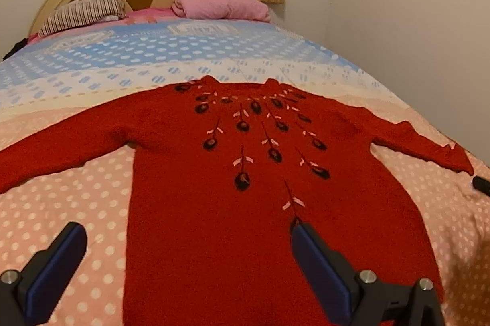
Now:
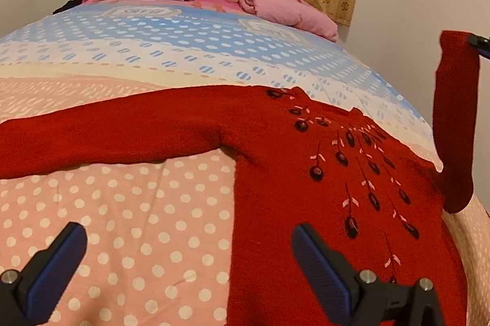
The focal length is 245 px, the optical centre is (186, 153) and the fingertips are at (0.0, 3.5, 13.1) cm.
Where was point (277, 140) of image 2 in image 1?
[175, 126]
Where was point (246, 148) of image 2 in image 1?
[143, 138]
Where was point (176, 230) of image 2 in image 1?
[90, 209]
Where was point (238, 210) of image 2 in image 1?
[134, 186]
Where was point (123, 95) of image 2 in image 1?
[56, 121]
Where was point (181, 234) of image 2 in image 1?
[93, 211]
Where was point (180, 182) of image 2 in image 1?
[94, 175]
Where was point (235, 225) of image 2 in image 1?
[132, 197]
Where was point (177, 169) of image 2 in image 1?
[93, 167]
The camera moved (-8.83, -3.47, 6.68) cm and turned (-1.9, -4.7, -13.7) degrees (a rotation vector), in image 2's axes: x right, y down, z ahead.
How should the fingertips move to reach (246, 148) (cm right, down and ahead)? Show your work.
In image 1: (143, 138)
Lens distortion: small
Corrected for the turn = (143, 138) rotated by (1.9, 4.7, 13.7) degrees = (169, 123)
Disparity in x = 169 - 246 = -77 px
Pixels from centre = 169 - 186 = -17 px
Depth = (focal length * move right - pixels from centre * move ahead) / disparity = (245 * (-8.83) - (-17) * 6.68) / (-77) = (-2163.35 - (-113.56)) / (-77) = -2049.79 / (-77) = 26.6 cm
Right of the camera = (x - centre x) * depth / focal length = (246 - 186) * 26.6 / 245 = 6.5 cm
Down from the camera = (y - centre y) * depth / focal length = (148 - 153) * 26.6 / 245 = -0.5 cm
Offset = (right, down, depth) - fingertips = (6.5, -0.5, 26.6) - (0.0, 3.5, 13.1) = (6.5, -4.0, 13.5) cm
Between the fingers? no
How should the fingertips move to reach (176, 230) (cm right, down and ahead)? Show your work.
In image 1: (90, 209)
Lens distortion: too large to triangulate
Estimated depth ≈ 19.5 cm
Right of the camera ≈ -0.8 cm
Down from the camera ≈ 6.4 cm
Offset = (right, down, depth) - fingertips = (-0.8, 6.4, 19.5) - (0.0, 3.5, 13.1) = (-0.8, 2.9, 6.4) cm
Between the fingers? no
